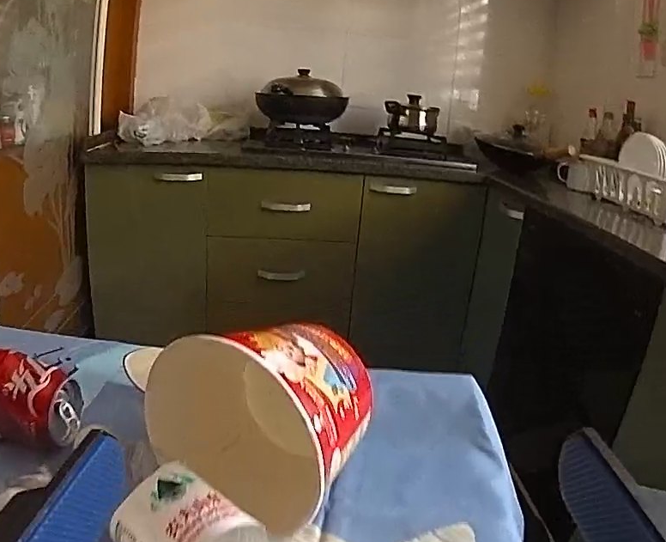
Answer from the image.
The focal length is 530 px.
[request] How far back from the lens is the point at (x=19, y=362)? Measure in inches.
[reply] 13.6
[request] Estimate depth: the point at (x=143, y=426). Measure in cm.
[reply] 39.6
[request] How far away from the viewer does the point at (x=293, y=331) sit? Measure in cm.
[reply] 34.0
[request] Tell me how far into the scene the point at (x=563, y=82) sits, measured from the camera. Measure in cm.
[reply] 190.4
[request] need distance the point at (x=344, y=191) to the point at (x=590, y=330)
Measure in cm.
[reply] 84.0
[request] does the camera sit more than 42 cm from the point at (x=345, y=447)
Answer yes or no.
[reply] no
